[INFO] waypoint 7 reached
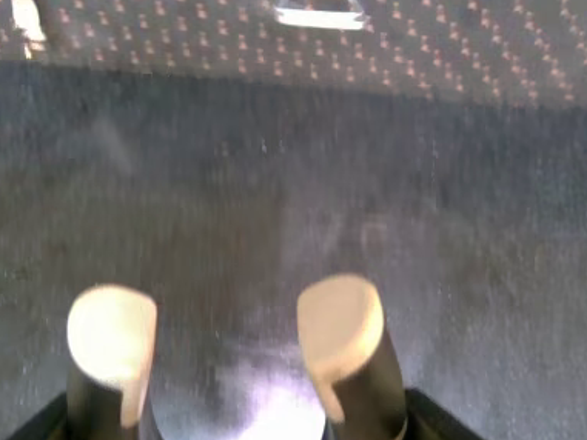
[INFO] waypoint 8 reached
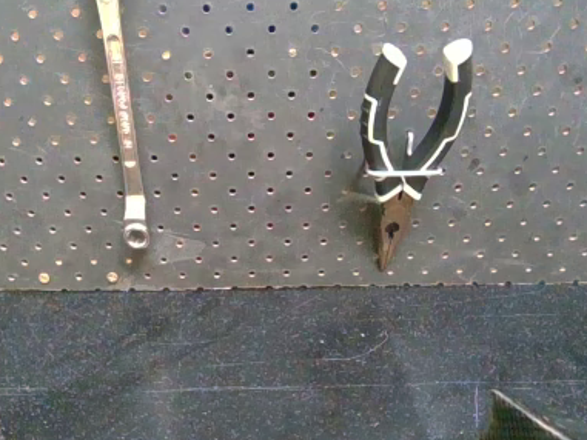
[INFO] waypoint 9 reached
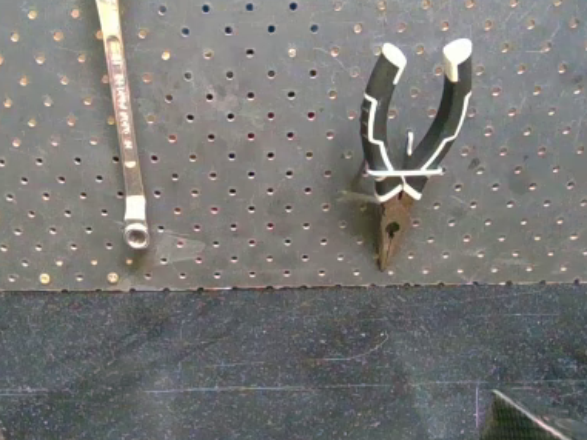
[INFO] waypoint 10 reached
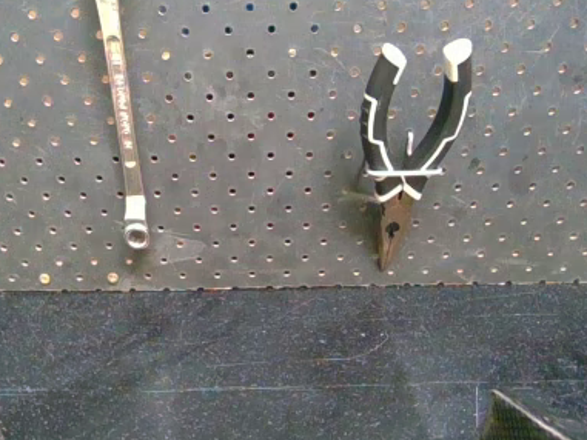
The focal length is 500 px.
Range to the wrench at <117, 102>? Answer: Approx. 294 millimetres.
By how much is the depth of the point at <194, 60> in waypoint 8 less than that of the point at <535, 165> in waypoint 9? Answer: 56 millimetres.
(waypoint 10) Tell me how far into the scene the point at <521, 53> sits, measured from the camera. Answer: Approx. 327 millimetres.
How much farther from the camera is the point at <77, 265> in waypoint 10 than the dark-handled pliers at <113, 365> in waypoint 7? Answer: 283 millimetres.
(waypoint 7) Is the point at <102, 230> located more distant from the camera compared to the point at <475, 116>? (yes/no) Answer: No.
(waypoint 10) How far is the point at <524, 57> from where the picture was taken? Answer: Approx. 328 millimetres.
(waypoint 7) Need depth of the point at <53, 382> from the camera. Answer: Approx. 301 millimetres.
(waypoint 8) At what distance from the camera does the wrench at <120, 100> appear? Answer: Approx. 293 millimetres.
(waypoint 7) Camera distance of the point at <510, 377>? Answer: Approx. 341 millimetres.
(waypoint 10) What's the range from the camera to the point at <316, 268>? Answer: Approx. 374 millimetres.
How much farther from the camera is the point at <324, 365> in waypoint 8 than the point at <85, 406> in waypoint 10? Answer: 42 millimetres.
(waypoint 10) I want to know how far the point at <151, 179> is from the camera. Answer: Approx. 332 millimetres.
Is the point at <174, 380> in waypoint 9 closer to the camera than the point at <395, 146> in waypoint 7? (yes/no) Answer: Yes.
